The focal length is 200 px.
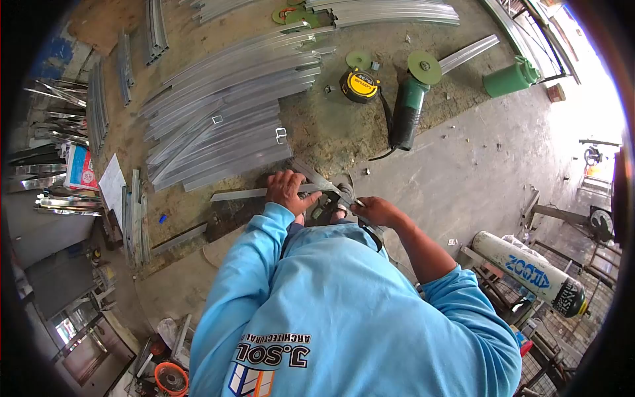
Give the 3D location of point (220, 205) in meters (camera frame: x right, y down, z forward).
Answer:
(-0.277, 0.025, 0.537)

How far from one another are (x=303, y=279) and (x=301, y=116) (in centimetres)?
39.6

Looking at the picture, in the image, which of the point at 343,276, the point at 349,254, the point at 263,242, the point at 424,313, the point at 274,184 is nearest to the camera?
the point at 424,313

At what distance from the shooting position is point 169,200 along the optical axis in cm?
53.4

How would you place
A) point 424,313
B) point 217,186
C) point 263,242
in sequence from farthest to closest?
point 217,186
point 263,242
point 424,313

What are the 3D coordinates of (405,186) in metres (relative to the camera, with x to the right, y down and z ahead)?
(0.583, -0.069, 1.263)

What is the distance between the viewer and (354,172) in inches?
49.30

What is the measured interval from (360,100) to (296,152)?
0.704ft

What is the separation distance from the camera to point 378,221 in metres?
0.460

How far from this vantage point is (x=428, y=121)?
1.636 ft

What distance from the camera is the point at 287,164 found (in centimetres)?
52.5

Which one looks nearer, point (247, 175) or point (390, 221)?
point (390, 221)

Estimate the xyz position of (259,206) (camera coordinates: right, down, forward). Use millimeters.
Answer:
(-159, 27, 545)

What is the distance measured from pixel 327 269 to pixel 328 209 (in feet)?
2.928

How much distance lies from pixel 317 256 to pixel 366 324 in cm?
15.7

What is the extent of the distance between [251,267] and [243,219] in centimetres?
22.5

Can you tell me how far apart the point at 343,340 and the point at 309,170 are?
16.13 inches

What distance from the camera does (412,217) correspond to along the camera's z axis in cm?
130.6

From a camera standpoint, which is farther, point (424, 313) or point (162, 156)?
point (162, 156)

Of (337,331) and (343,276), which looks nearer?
(337,331)

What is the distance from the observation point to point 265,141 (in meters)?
0.496

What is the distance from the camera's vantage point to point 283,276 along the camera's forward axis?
319 millimetres

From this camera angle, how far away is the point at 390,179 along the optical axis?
124.5 cm
